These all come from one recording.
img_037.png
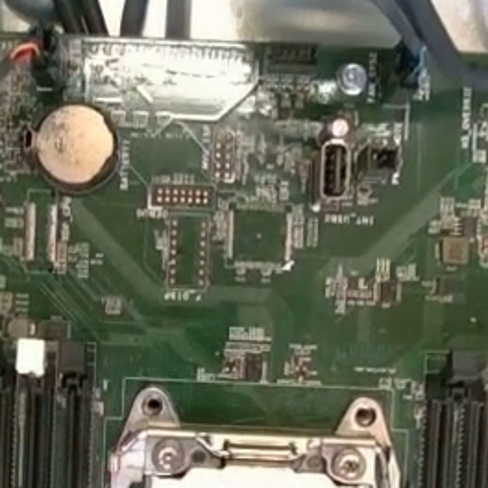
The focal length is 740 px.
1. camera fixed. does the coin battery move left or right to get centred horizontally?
right
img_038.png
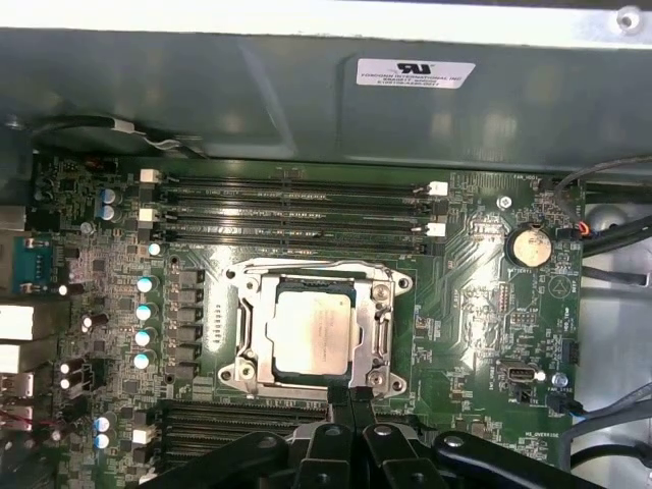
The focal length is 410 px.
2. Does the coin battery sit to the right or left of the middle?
right
